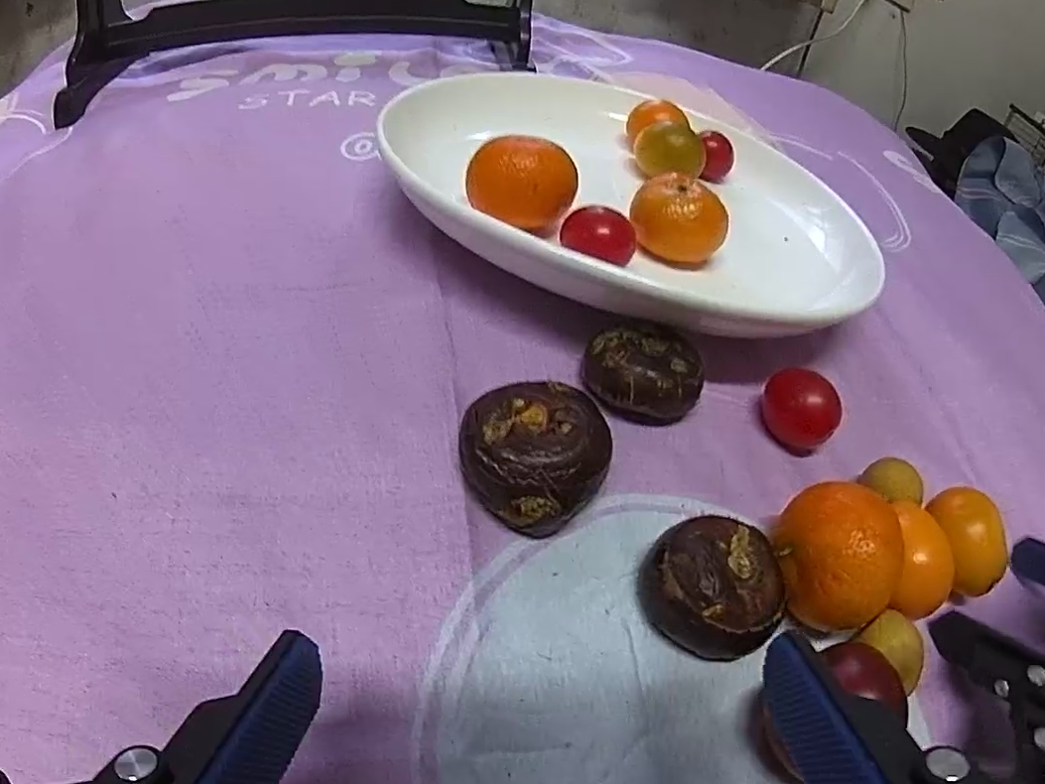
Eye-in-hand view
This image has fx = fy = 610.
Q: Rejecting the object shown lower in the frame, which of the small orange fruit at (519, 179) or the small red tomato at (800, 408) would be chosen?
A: the small orange fruit
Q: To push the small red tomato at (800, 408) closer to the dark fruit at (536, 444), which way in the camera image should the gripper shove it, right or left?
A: left
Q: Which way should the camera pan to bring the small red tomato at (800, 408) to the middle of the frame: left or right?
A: right
